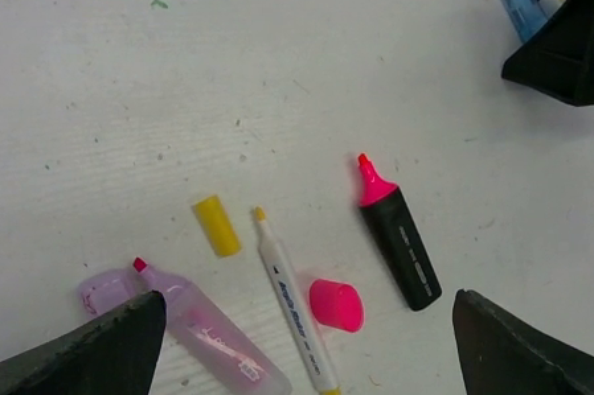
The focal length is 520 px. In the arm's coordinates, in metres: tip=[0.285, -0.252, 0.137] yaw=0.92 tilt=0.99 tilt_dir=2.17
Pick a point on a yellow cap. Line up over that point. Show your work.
Yellow cap: pixel (211, 213)
Where the gripper would land: (214, 281)
Gap right in the image ≈ -0.005 m
Gap up in the image ≈ 0.034 m
Image right, in the arm's axes = (cos(yaw), sin(yaw)) = (cos(0.92), sin(0.92)) = (0.606, 0.796)
Image up, in the arm's axes = (-sin(yaw), cos(yaw)) = (-0.796, 0.606)
Move = gap right × image right + gap up × image up = -0.005 × (0.606, 0.796) + 0.034 × (-0.796, 0.606) = (-0.030, 0.017) m
Goal = tip + move = (0.285, -0.252) + (-0.030, 0.017) = (0.255, -0.235) m
Distance to move = √((-0.030)² + 0.017²) = 0.034 m
Lined up before moving (within 0.02 m)? 0.034 ≥ 0.02, so no
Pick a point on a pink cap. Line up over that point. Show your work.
Pink cap: pixel (334, 301)
Where the gripper would land: (214, 281)
Gap right in the image ≈ 0.055 m
Gap up in the image ≈ -0.010 m
Image right, in the arm's axes = (cos(yaw), sin(yaw)) = (cos(0.92), sin(0.92)) = (0.606, 0.796)
Image up, in the arm's axes = (-sin(yaw), cos(yaw)) = (-0.796, 0.606)
Move = gap right × image right + gap up × image up = 0.055 × (0.606, 0.796) + (-0.010) × (-0.796, 0.606) = (0.041, 0.038) m
Goal = tip + move = (0.285, -0.252) + (0.041, 0.038) = (0.326, -0.214) m
Distance to move = √(0.041² + 0.038²) = 0.056 m
Lined up before moving (within 0.02 m)? 0.056 ≥ 0.02, so no
